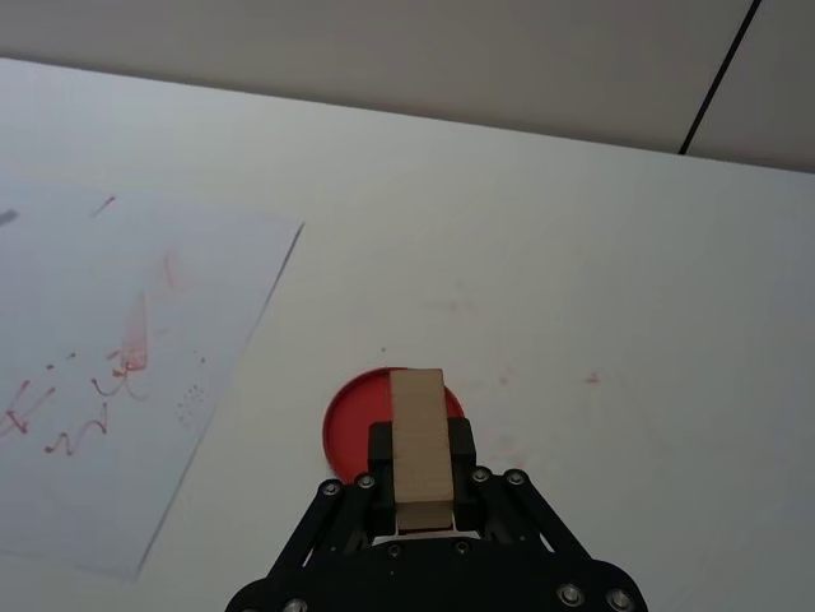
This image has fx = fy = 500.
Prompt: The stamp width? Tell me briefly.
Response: The width across the stamp works out to 1.7 centimeters.

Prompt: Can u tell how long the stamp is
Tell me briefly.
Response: The longest measurement of the stamp is around 4.8 centimeters.

